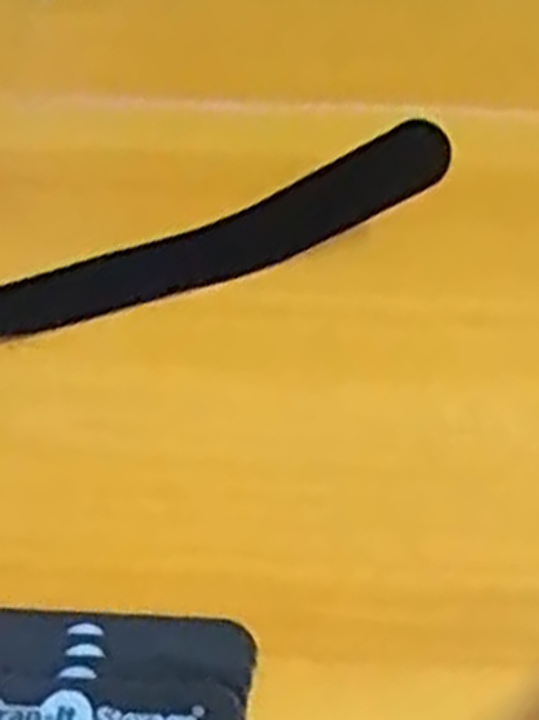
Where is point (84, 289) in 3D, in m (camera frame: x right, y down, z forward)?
(-0.054, -0.020, 0.354)

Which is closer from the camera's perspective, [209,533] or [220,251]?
[209,533]

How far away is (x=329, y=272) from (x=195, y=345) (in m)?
0.05

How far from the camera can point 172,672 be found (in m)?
0.30

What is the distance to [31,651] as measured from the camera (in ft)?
0.99

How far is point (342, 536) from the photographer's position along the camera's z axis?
0.32 metres

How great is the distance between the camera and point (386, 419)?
33.9 centimetres

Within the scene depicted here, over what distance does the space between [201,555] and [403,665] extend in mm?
61

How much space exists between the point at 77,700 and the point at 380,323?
0.14 metres

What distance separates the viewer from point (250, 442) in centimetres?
33.2

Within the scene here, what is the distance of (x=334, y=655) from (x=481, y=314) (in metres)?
0.12

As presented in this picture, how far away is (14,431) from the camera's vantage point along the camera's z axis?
1.099ft

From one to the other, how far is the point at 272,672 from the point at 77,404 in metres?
0.10

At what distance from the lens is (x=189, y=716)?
0.959ft

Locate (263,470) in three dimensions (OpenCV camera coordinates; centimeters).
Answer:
(-0.2, 3.1, 32.9)

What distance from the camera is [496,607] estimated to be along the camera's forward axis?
0.31 metres

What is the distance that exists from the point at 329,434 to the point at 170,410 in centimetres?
4.5

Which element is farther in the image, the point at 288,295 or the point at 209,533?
the point at 288,295

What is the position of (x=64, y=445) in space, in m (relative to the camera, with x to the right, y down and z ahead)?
(-0.057, 0.024, 0.332)

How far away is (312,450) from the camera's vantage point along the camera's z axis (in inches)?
13.10
